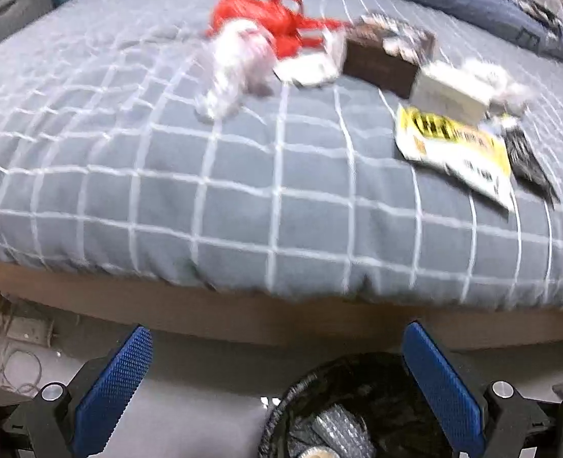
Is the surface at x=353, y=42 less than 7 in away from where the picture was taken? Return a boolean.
false

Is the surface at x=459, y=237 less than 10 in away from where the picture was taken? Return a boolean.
true

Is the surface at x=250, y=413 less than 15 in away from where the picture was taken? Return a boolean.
false

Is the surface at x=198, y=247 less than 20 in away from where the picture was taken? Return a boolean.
true

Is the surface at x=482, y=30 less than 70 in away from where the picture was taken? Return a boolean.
true

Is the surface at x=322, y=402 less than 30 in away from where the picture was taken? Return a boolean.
true

